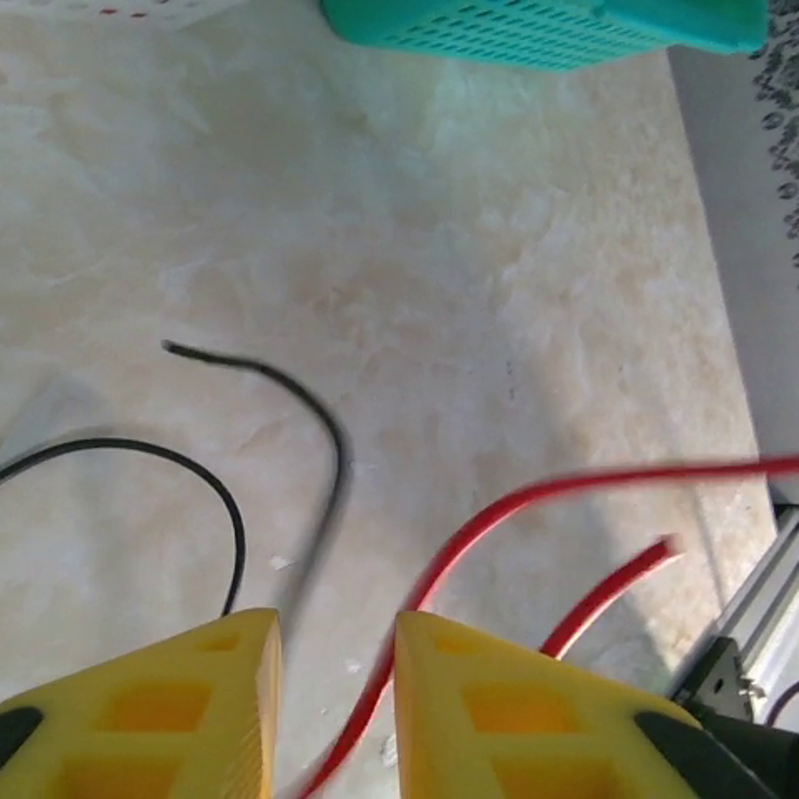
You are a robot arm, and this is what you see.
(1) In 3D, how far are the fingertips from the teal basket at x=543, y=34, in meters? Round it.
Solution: ~0.30 meters.
